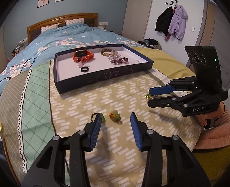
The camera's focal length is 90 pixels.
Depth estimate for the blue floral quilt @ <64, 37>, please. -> From the lens, the blue floral quilt @ <64, 37> is about 71.0 centimeters away.
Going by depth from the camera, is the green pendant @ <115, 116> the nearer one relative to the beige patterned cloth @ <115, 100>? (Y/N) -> Y
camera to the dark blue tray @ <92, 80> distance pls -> From the lens, the dark blue tray @ <92, 80> is about 18.9 centimeters away.
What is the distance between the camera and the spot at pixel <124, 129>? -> From where the picture was taken, the spot at pixel <124, 129> is about 13.3 centimeters away.
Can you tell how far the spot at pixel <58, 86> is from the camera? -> Along the camera's viewing axis, the spot at pixel <58, 86> is 14.7 centimeters out.
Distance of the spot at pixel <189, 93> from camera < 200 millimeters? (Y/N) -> Y
